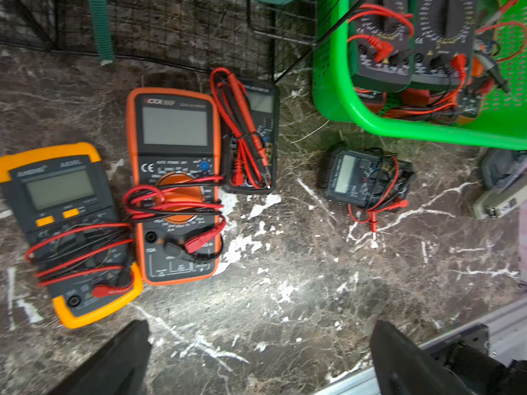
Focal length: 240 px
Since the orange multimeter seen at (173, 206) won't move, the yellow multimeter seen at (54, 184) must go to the right in the image to meet it.
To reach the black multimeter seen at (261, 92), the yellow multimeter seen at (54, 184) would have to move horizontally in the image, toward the right.
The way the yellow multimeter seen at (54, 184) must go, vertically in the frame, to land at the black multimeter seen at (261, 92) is up.
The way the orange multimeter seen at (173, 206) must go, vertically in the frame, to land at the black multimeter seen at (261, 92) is up.
